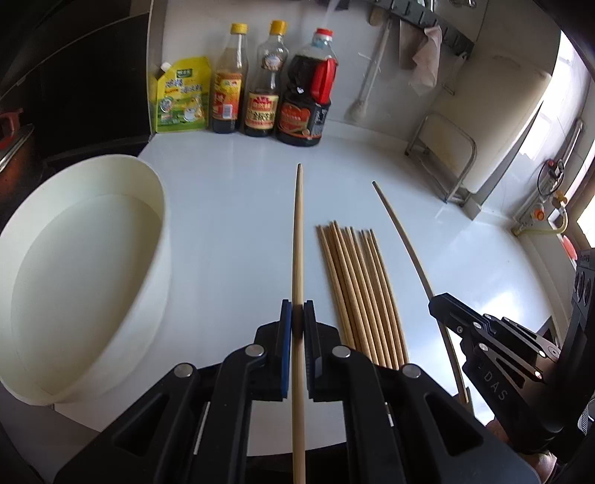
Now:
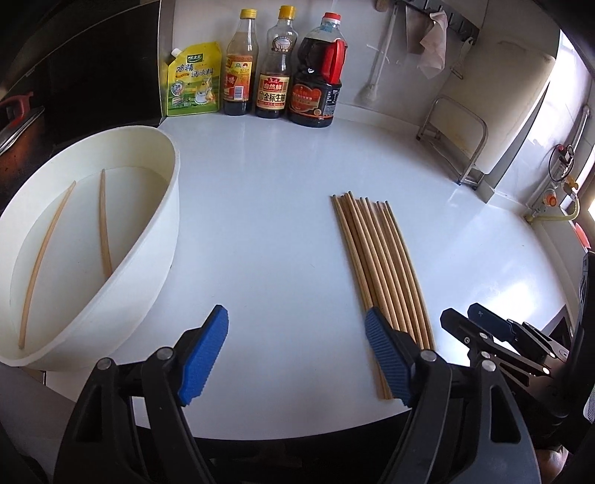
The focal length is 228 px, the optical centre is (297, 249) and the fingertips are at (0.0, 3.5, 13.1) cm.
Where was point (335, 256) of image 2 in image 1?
[319, 291]
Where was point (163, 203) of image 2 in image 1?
[159, 244]
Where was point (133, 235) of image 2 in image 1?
[127, 270]
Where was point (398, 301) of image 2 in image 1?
[378, 336]
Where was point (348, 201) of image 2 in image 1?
[333, 232]
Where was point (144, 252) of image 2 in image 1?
[147, 298]
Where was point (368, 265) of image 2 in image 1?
[350, 301]
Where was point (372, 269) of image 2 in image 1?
[354, 305]
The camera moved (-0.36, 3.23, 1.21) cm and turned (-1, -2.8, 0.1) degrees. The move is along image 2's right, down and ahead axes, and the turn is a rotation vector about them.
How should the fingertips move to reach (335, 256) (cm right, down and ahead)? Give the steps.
Same point in image 1: (319, 291)
Lens distortion: small
Corrected for the turn = (319, 291) rotated by (1, 2.8, -0.1) degrees = (330, 287)
Disparity in y = 287 - 256 = 31 px
Pixels from centre = 287 - 249 = 38 px
Depth = (focal length · move down - pixels from centre · move ahead) / disparity = (228 · 3.23 - 38 · 1.21) / 31 = (736.44 - 45.98) / 31 = 690.46 / 31 = 22.3 cm
Right of the camera = (x - centre x) · depth / focal length = (335 - 297) · 22.3 / 228 = 3.7 cm
Down from the camera = (y - centre y) · depth / focal length = (256 - 249) · 22.3 / 228 = 0.7 cm
From the fingertips = (right, down, depth) - fingertips = (3.7, 0.7, 22.3) - (0.0, 3.5, 13.1) = (3.7, -2.8, 9.2) cm
Between the fingers? no
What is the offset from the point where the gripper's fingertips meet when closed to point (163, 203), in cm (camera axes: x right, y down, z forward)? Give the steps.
Same point in image 1: (159, 244)
Lens distortion: too large to triangulate
Depth ≈ 12.7 cm
Right of the camera ≈ -8.7 cm
Down from the camera ≈ -3.0 cm
From the fingertips = (right, down, depth) - fingertips = (-8.7, -3.0, 12.7) - (0.0, 3.5, 13.1) = (-8.7, -6.5, -0.4) cm
Between the fingers? no
